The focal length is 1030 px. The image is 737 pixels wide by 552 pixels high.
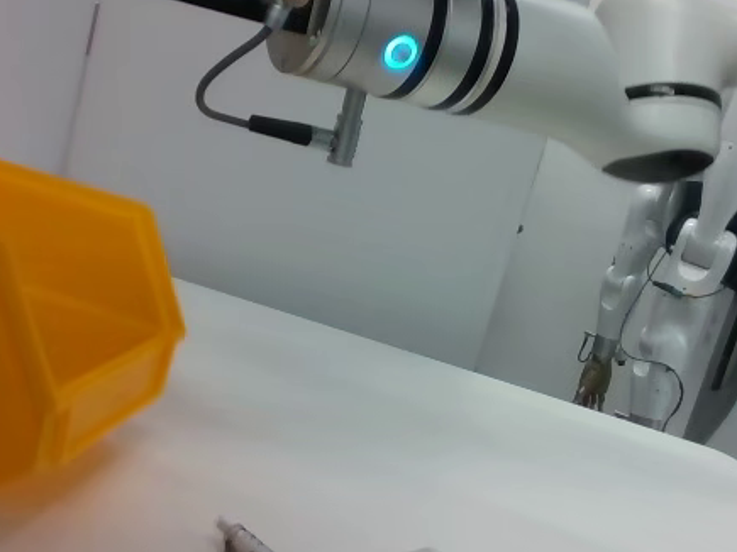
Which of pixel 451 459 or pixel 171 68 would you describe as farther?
pixel 171 68

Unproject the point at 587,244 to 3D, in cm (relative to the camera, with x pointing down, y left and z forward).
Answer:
(-8.3, -57.5, 270.7)

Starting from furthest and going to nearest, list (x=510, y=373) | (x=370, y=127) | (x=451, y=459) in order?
(x=510, y=373) → (x=370, y=127) → (x=451, y=459)

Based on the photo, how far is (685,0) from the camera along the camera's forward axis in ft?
1.748

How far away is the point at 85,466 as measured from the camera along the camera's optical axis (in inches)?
20.00

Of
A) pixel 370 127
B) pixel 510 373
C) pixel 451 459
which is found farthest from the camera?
pixel 510 373

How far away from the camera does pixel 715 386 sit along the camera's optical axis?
2008 mm

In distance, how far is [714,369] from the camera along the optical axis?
6.567ft

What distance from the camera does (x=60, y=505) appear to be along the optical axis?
465mm

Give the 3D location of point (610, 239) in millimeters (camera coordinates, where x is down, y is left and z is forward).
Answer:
(-96, -635, 2695)

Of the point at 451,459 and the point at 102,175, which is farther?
the point at 102,175

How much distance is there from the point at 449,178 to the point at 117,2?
32.1cm

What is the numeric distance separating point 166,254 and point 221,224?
5.8 centimetres

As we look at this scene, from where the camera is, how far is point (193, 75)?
2.941ft

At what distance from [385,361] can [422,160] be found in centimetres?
18.9

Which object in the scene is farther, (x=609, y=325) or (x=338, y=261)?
(x=609, y=325)

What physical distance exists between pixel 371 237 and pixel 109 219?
391 millimetres

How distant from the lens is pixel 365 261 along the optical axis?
0.909 meters

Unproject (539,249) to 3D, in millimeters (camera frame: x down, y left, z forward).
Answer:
(-70, -454, 2728)

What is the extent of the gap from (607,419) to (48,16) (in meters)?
0.539

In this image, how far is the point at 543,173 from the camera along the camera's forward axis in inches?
105.94

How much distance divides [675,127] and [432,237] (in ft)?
1.234

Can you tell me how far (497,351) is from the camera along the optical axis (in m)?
2.797
